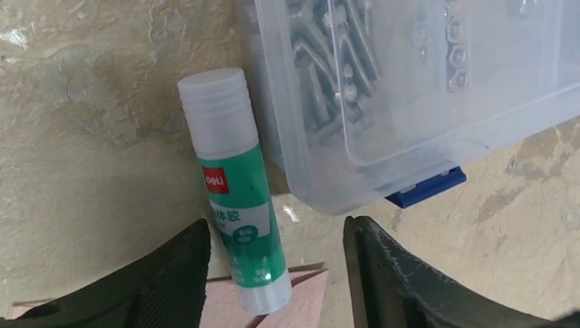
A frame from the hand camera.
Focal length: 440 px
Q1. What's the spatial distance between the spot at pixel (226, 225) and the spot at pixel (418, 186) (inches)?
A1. 2.4

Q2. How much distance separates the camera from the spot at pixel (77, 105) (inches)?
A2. 4.9

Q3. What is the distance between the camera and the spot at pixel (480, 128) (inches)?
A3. 5.4

